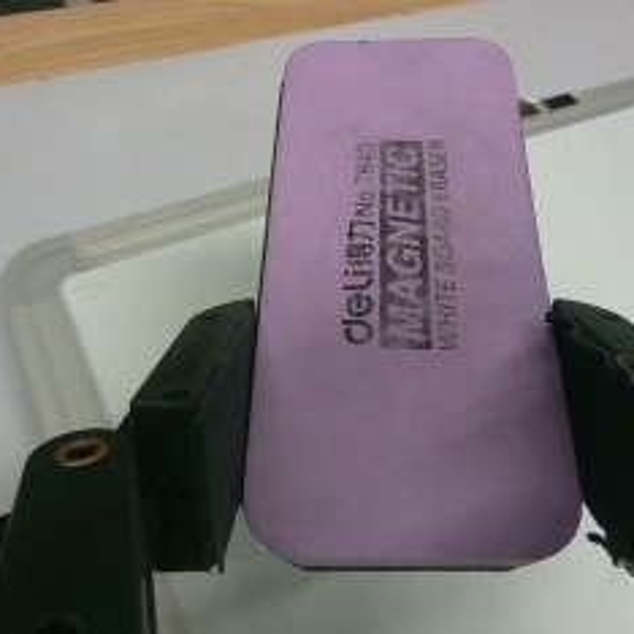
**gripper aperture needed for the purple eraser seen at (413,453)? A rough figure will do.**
roughly 5 centimetres

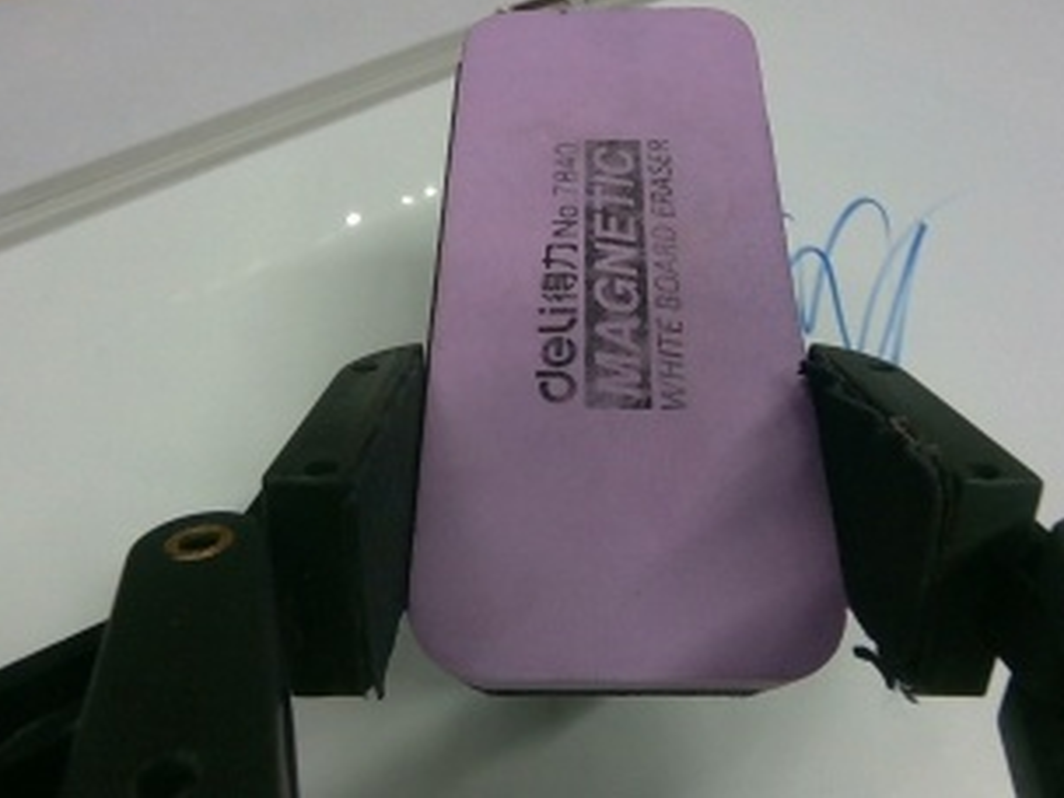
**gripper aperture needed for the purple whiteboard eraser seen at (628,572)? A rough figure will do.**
roughly 5 centimetres

